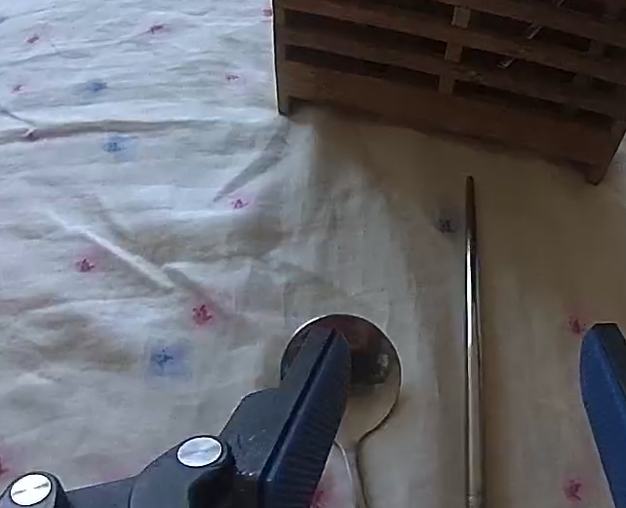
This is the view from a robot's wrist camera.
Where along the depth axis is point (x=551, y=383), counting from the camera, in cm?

~17.5 centimeters.

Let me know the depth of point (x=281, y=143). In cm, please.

~23.6 centimeters.

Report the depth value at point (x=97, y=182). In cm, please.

~22.4 centimeters.

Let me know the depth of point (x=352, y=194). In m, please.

~0.221 meters.

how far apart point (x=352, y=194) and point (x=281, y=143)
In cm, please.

~3.8 centimeters.

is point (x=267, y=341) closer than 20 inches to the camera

Yes.

